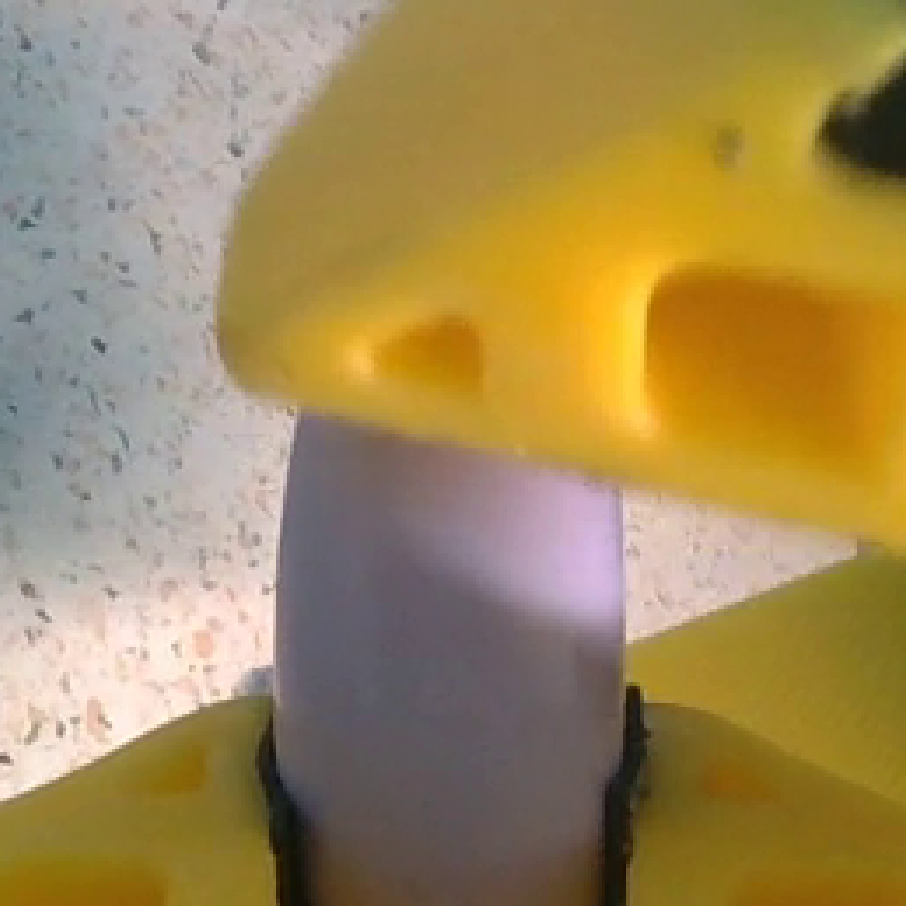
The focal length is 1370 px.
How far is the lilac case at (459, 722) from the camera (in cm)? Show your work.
True span: about 1.9 cm
Opposite edges: (279, 711), (617, 733)
Span in the image = sqrt((617 - 279)^2 + (733 - 711)^2) = 339 px
Depth = focal length * true span / span in the image = 1370 * 1.9 / 339 = 7.7 cm
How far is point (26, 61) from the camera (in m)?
0.19
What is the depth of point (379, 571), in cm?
7.5
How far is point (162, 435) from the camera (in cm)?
20.0
